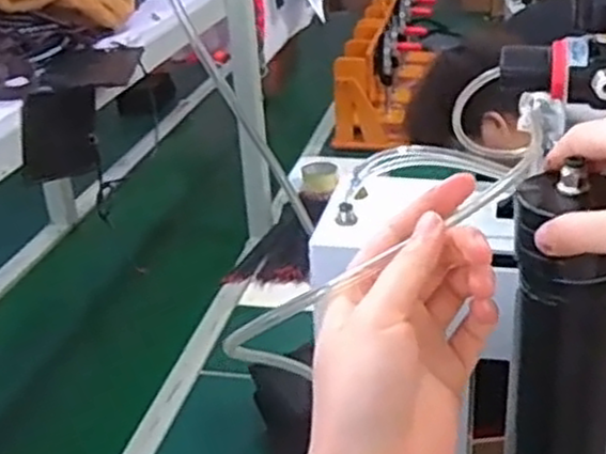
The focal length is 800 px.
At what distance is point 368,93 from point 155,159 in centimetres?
65.2

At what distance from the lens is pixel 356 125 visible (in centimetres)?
219.2

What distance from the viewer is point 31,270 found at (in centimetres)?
180.0

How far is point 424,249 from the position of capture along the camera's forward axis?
0.329 m

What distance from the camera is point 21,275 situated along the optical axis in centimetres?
174.9

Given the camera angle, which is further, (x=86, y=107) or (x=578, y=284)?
(x=86, y=107)

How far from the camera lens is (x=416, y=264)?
325mm

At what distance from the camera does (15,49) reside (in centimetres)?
98.9

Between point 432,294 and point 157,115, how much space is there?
2.473 meters

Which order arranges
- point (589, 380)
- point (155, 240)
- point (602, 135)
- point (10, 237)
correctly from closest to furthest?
point (602, 135)
point (589, 380)
point (10, 237)
point (155, 240)

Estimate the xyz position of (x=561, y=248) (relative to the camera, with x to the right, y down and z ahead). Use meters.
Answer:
(0.121, 0.010, 0.365)

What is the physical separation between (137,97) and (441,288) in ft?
8.115

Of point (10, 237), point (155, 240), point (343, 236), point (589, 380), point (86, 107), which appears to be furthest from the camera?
point (155, 240)

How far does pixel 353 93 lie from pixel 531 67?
1.712 meters

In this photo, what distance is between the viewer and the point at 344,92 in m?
2.143

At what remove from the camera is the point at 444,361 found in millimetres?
357

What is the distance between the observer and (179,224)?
2.120 m

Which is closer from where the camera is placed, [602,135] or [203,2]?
[602,135]

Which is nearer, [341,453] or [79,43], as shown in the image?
[341,453]

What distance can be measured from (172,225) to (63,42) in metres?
1.081

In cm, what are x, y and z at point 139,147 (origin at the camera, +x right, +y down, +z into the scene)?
(-47.0, -23.2, 238.2)

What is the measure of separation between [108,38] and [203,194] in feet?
3.825

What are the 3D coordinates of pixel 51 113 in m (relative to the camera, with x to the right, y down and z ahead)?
(-0.285, -0.131, 0.946)
